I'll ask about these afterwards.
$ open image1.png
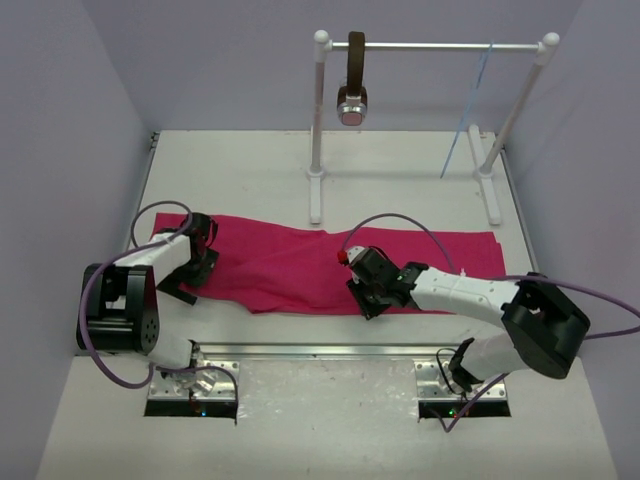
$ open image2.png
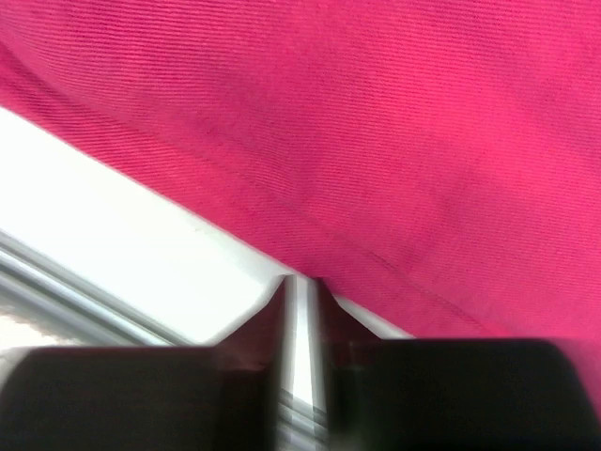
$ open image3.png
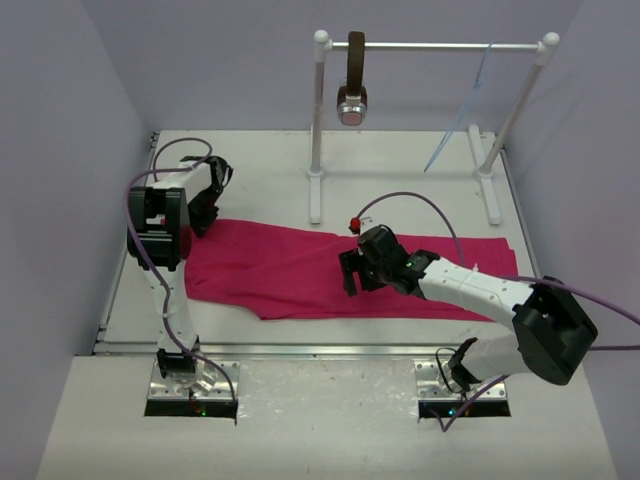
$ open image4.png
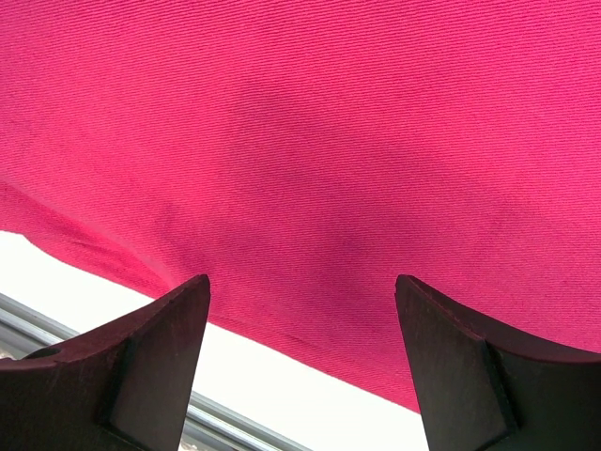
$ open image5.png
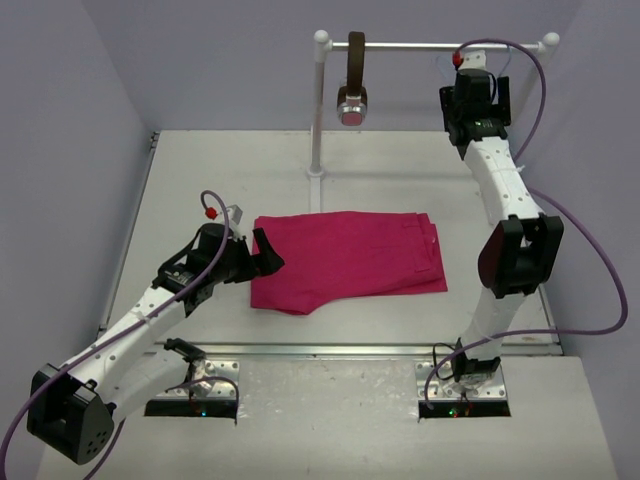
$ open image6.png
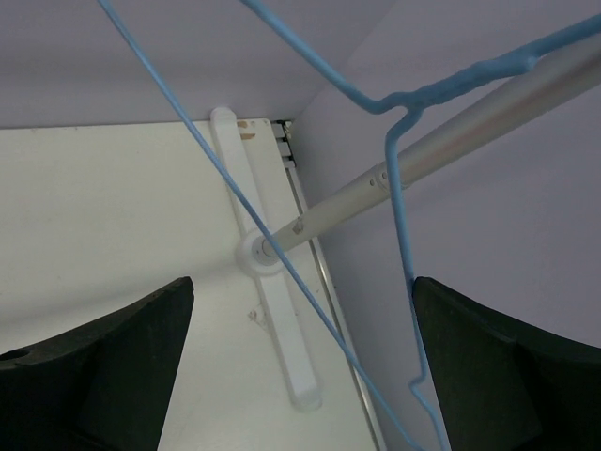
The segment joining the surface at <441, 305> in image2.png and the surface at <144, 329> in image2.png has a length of 14.4 centimetres.
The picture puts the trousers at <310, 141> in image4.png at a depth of 16.8 centimetres.
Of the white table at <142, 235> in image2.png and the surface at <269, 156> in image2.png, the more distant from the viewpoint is the white table at <142, 235> in image2.png.
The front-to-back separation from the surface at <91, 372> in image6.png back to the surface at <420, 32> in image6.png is 28.1 centimetres.
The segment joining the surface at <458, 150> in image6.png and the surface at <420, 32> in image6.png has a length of 23.5 centimetres.
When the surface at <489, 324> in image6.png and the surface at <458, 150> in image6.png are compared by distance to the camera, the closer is the surface at <489, 324> in image6.png.
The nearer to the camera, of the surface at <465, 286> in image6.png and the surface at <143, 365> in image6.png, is the surface at <143, 365> in image6.png.
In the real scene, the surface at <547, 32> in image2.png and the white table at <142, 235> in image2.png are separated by 16.6 centimetres, point to point.
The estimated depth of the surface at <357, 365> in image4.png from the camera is 21.2 centimetres.
